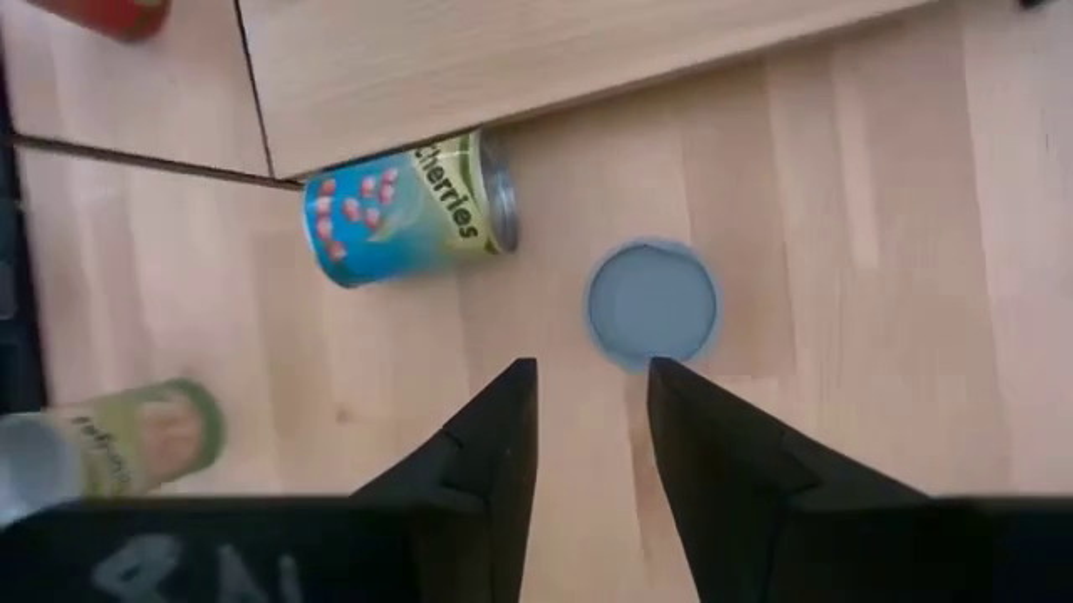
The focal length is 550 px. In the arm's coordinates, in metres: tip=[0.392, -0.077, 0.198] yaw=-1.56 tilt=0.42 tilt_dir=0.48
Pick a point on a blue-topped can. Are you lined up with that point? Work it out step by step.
Blue-topped can: at (651, 305)
Going straight down, the gripper lands at: (626, 346)
Gap right in the image ≈ 0.011 m
Gap up in the image ≈ 0.020 m
Image right, in the arm's axes = (cos(yaw), sin(yaw)) = (cos(-1.56), sin(-1.56)) = (0.011, -1.000)
Image up, in the arm's axes = (-sin(yaw), cos(yaw)) = (1.000, 0.011)
Move = gap right × image right + gap up × image up = 0.011 × (0.011, -1.000) + 0.020 × (1.000, 0.011) = (0.020, -0.011) m
New position = tip + move = (0.392, -0.077) + (0.020, -0.011) = (0.412, -0.088) m
Length of the move = √(0.020² + (-0.011)²) = 0.023 m
Lined up (within 0.02 m)? 0.023 ≥ 0.02, so no
